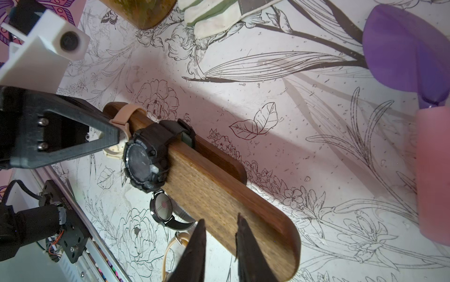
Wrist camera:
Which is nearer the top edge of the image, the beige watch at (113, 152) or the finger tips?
The beige watch at (113, 152).

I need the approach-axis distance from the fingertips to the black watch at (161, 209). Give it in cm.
9.8 cm.

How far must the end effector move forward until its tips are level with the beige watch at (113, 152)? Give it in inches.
3.3 in.

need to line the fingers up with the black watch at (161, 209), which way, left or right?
Left.

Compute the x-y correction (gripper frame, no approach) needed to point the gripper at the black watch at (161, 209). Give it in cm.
Left by 8.7 cm / down by 10.0 cm.

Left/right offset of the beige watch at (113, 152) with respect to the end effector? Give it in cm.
Left by 11.9 cm.

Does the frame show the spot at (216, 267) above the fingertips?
No.

